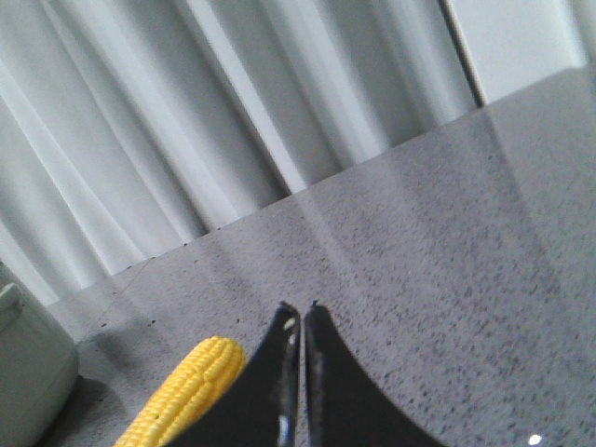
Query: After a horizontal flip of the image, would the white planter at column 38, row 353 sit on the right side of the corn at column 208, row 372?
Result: yes
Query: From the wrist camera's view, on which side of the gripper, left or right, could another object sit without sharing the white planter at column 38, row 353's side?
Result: right
